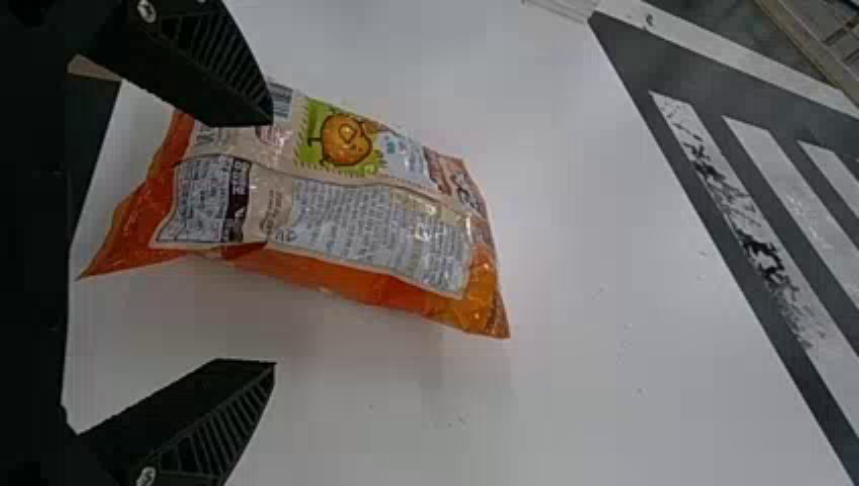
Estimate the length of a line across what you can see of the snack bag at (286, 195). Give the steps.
Physical size ≈ 20.0 cm
Endpoints: (147, 175), (488, 226)
Apparent size = sqrt((488 - 147)^2 + (226 - 175)^2) = 345 px
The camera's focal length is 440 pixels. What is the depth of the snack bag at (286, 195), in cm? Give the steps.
Distance = focal length * physical size / apparent size = 440 * 20.0 / 345 = 25.5 cm
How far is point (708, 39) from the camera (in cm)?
398.6
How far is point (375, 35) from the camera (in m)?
0.473
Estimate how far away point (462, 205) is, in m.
0.290
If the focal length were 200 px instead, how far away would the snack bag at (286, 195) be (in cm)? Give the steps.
Distance = focal length * physical size / apparent size = 200 * 20.0 / 345 = 11.6 cm
